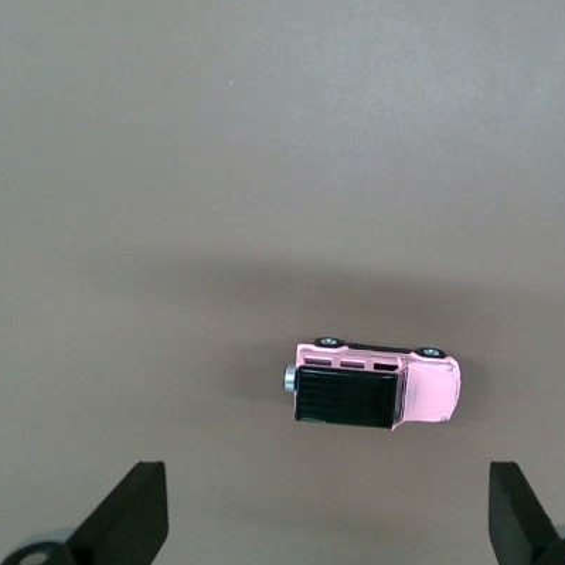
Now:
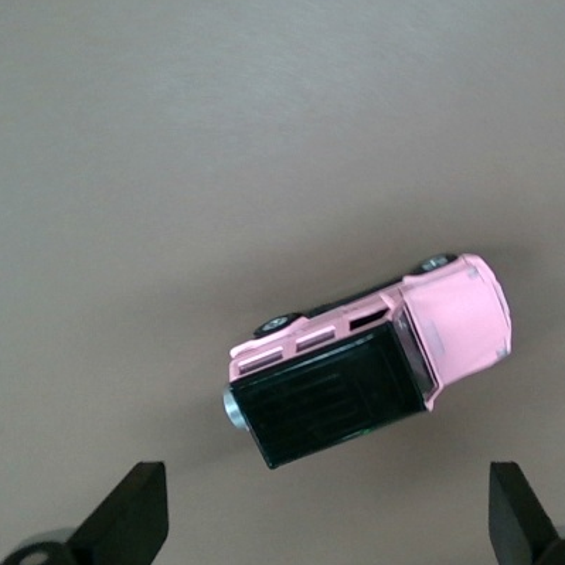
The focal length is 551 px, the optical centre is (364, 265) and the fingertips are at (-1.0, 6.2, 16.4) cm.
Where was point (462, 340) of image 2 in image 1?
[426, 401]
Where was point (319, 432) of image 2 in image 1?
[331, 413]
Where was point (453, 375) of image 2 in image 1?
[412, 418]
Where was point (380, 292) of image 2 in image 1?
[397, 354]
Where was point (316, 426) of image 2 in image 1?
[331, 409]
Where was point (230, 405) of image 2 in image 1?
[289, 375]
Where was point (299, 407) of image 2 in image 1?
[328, 395]
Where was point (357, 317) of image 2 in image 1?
[379, 363]
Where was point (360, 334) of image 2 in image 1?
[378, 373]
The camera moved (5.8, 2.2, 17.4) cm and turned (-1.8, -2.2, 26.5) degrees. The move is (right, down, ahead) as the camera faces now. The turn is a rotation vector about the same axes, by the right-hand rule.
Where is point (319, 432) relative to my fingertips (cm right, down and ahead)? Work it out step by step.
Same point in image 1: (331, 413)
Lens distortion: small
Without the rotation = (331, 413) rotated by (1.8, 2.2, -26.5) degrees = (417, 390)
Parallax in x = 417 - 319 = 98 px
Pixels from centre = 417 - 364 = 53 px
Depth = (focal length * move right - pixels from centre * move ahead) / parallax = (551 * 5.8 - 53 * 17.4) / 98 = (3195.8 - 922.2) / 98 = 2273.6 / 98 = 23.2 cm
Right of the camera = (x - centre x) * depth / focal length = (319 - 364) * 23.2 / 551 = -1.9 cm
Down from the camera = (y - centre y) * depth / focal length = (432 - 265) * 23.2 / 551 = 7.0 cm
From the fingertips = (right, down, depth) - fingertips = (-1.9, 7.0, 23.2) - (-1.0, 6.2, 16.4) = (-0.9, 0.8, 6.8) cm
Between the fingers? no
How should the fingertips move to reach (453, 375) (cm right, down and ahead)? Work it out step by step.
Same point in image 1: (412, 418)
Lens distortion: small
Without the rotation = (412, 418) rotated by (1.8, 2.2, -26.5) degrees = (492, 359)
Parallax in x = 492 - 453 = 39 px
Pixels from centre = 492 - 364 = 128 px
Depth = (focal length * move right - pixels from centre * move ahead) / parallax = (551 * 5.8 - 128 * 17.4) / 39 = (3195.8 - 2227.2) / 39 = 968.6 / 39 = 24.8 cm
Right of the camera = (x - centre x) * depth / focal length = (453 - 364) * 24.8 / 551 = 4.0 cm
Down from the camera = (y - centre y) * depth / focal length = (375 - 265) * 24.8 / 551 = 5.0 cm
From the fingertips = (right, down, depth) - fingertips = (4.0, 5.0, 24.8) - (-1.0, 6.2, 16.4) = (5.0, -1.2, 8.4) cm
Between the fingers? no
